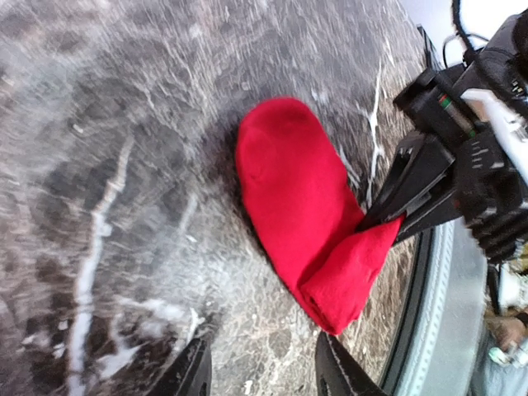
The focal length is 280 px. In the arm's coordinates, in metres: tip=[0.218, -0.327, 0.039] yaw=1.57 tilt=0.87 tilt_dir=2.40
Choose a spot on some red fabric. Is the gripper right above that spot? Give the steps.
Red fabric: at (305, 212)
Going straight down, the gripper lands at: (217, 328)
Gap right in the picture ~ 0.045 m
Gap up in the picture ~ 0.054 m
Picture right, in the arm's axes = (cos(yaw), sin(yaw)) = (cos(1.57), sin(1.57)) = (0.001, 1.000)
Picture up, in the arm's axes = (-sin(yaw), cos(yaw)) = (-1.000, 0.001)
Move = gap right * picture right + gap up * picture up = 0.045 * (0.001, 1.000) + 0.054 * (-1.000, 0.001) = (-0.054, 0.045) m
New position = tip + move = (0.218, -0.327) + (-0.054, 0.045) = (0.164, -0.282) m
Distance to move = sqrt((-0.054)**2 + 0.045**2) = 0.070 m
Lined up (within 0.02 m)? 0.070 >= 0.02, so no
